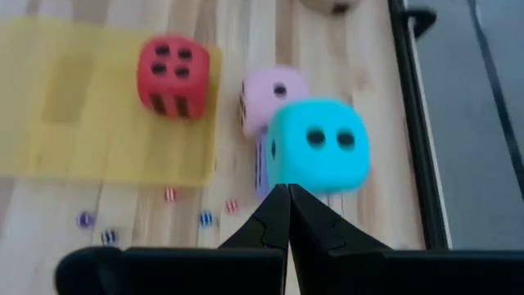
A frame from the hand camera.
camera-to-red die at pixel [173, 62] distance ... 30.6 centimeters
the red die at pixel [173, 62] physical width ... 7.8 centimeters
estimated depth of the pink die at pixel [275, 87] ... 32.4 centimeters
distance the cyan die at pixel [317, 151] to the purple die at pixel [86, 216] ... 28.4 centimeters
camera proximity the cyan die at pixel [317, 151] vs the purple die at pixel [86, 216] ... the cyan die
